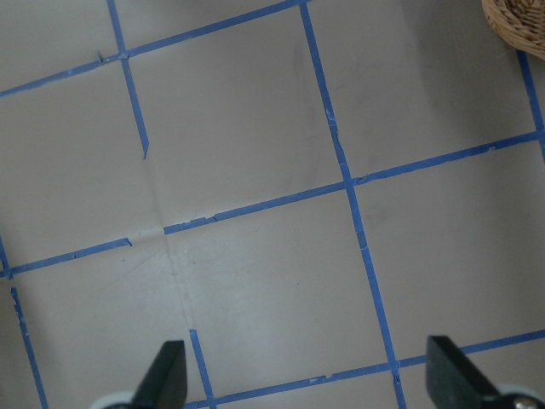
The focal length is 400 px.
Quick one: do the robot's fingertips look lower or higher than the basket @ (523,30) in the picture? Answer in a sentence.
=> The robot's fingertips are lower in the picture.
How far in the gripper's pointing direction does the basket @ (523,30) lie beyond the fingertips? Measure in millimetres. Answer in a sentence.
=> Along where the gripper points, the separation between its tips and the basket is 268 millimeters.
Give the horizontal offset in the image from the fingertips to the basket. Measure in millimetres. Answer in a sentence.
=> For the fingers to line up with the basket, the hand should shift 242 millimeters right.
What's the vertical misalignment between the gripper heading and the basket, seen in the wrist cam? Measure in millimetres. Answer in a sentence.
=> In the tool frame, the up-or-down offset from the tool line to the basket is 208 millimeters up.
